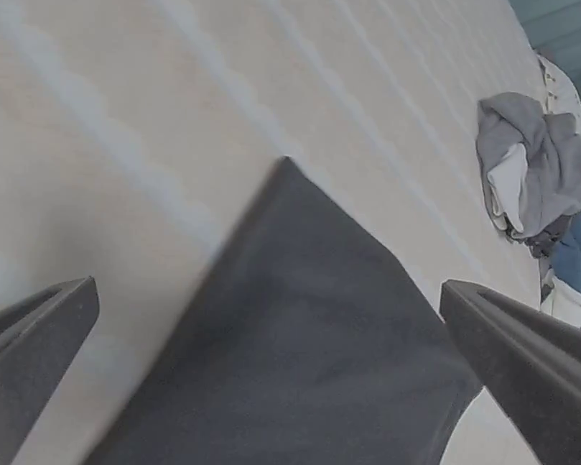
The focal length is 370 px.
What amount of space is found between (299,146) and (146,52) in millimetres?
116

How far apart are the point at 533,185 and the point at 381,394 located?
362mm

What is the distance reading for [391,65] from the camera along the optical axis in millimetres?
336

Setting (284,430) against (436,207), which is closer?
(284,430)

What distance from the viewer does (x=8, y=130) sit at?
12.5 centimetres

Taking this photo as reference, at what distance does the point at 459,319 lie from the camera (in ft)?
0.307

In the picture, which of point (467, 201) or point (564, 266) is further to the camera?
point (564, 266)

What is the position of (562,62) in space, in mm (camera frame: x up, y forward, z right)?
(663, 1348, 1251)

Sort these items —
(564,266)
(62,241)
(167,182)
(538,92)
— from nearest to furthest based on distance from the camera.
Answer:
(62,241) → (167,182) → (564,266) → (538,92)

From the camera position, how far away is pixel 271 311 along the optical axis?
21.0 cm

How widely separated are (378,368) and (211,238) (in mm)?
157

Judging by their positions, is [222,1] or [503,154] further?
[503,154]

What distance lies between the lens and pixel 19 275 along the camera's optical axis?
133mm

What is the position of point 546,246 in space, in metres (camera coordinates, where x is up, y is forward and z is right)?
(-0.054, 0.653, 0.483)

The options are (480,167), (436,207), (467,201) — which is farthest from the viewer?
(480,167)

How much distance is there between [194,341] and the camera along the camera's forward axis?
0.585ft

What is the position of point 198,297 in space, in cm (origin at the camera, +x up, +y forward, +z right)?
(-3.3, 18.6, -4.4)

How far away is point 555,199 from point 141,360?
0.525m

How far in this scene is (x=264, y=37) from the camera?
0.728ft

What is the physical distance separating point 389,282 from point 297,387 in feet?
0.348

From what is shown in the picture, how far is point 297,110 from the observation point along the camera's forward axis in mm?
243

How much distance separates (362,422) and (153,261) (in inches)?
7.14

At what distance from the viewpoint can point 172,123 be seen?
0.179 m
